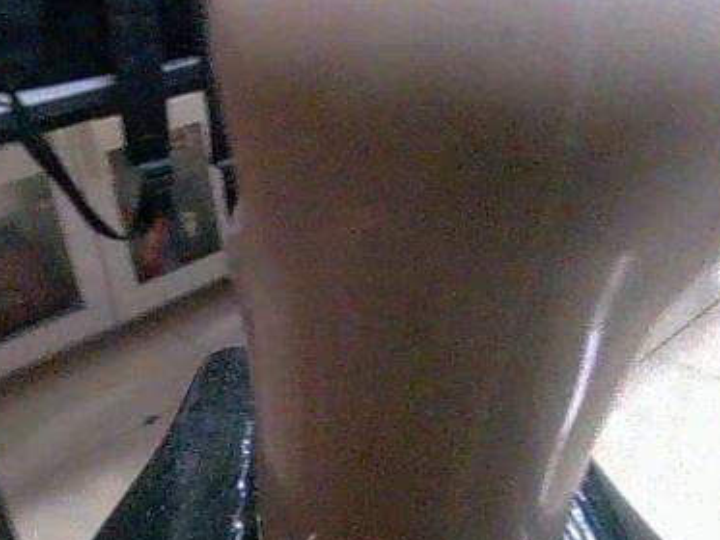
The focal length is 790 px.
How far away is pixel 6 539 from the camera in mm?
775

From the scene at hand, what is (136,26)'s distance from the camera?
0.643 m

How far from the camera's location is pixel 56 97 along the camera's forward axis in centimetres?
66.8

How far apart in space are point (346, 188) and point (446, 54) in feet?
0.034

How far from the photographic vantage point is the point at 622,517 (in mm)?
64

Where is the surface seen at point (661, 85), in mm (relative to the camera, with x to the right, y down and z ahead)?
(19, -11, 51)

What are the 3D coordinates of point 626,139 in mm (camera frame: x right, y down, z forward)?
(17, -8, 51)

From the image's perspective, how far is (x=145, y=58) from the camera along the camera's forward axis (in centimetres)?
65.1

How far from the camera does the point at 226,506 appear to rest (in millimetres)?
59

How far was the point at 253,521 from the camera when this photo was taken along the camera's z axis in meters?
0.058

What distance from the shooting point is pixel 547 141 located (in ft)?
0.166

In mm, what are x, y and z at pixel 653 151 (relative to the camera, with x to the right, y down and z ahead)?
(18, -7, 52)

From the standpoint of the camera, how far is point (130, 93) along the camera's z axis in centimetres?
65.2
